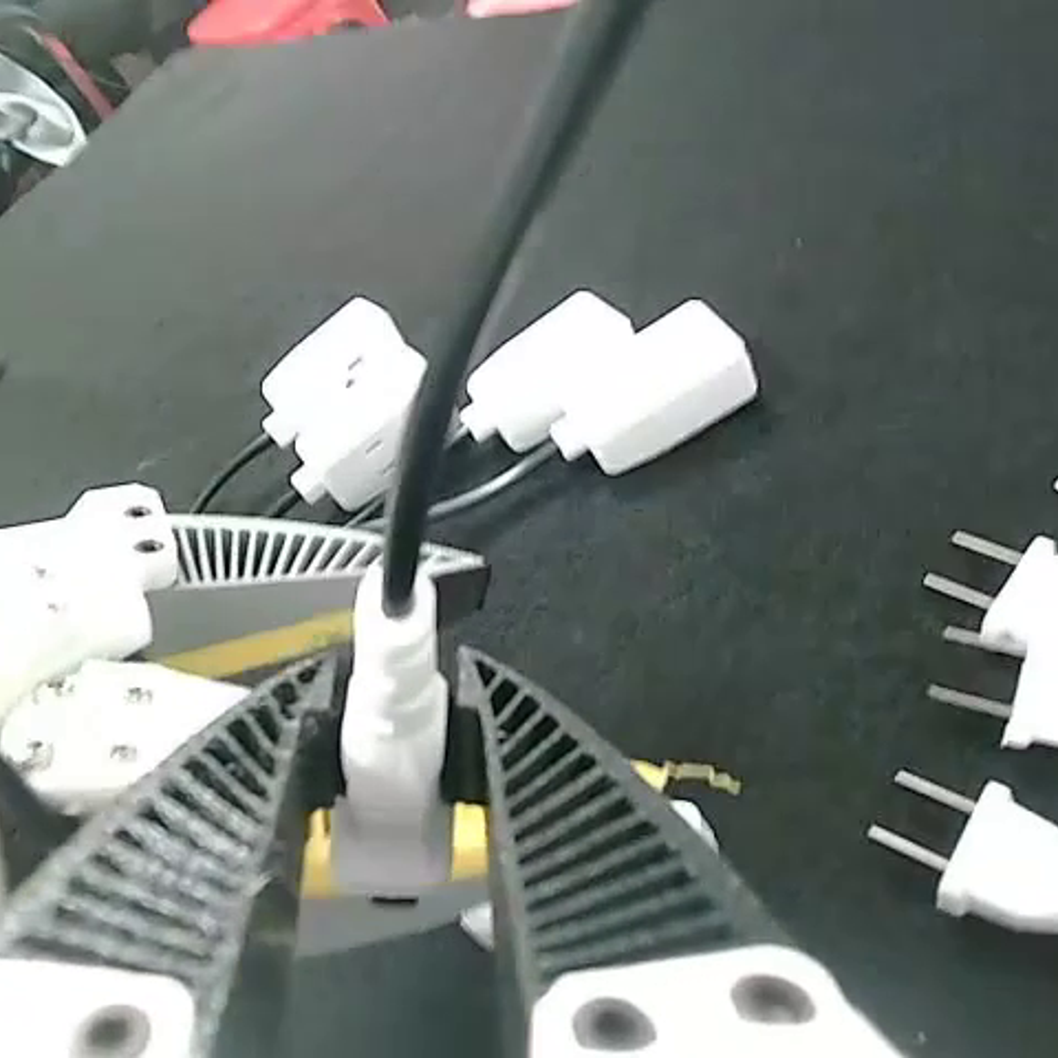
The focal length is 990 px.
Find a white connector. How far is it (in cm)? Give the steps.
Location: (1015, 871)
Edge pixels: (1006, 927), (1037, 814)
Span in the image = √((1037 − 1006)² + (927 − 814)²) = 117 px
True span ≈ 2.1 cm
Distance from the camera = focal length × true span ÷ span in the image = 990 × 2.1 ÷ 117 = 17.8 cm
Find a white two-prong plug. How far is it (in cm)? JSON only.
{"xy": [1054, 596], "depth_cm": 20.3}
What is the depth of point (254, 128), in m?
0.53
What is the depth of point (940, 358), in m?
0.25
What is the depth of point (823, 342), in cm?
27.2
